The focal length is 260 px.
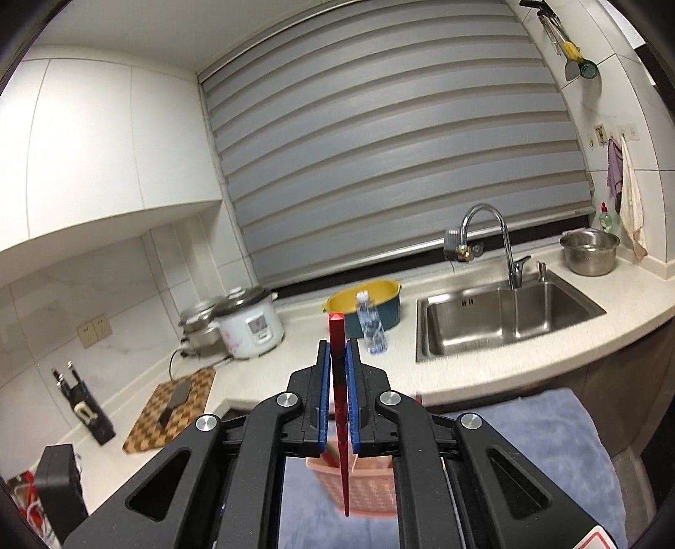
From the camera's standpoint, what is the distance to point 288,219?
1121 millimetres

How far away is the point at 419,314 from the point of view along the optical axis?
0.863 meters

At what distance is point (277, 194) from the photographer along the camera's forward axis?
1097mm

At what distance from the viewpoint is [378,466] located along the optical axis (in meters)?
0.324

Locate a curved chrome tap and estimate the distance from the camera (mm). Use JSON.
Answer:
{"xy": [508, 249], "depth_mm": 755}

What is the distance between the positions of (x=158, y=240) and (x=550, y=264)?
174.8 cm

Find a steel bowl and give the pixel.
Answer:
(591, 251)

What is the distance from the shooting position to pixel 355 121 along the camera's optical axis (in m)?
0.911

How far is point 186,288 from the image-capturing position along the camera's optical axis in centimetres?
116.3

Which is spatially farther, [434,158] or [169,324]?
[169,324]

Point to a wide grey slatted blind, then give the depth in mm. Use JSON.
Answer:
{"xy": [392, 152], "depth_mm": 916}

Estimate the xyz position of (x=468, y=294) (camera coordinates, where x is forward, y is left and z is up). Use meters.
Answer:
(0.891, -0.484, -0.037)

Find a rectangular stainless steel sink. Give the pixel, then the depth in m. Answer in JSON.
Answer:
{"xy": [506, 317], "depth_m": 0.849}

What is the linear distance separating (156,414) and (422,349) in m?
0.842

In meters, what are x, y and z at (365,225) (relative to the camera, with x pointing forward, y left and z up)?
(1.042, -0.108, 0.237)

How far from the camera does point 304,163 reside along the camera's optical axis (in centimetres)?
102.1

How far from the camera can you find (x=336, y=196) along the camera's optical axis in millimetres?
1033

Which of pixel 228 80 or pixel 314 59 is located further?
pixel 228 80

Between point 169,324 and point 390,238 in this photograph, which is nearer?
point 390,238

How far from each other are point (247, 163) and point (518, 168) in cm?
118.5

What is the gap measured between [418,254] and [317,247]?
434 millimetres
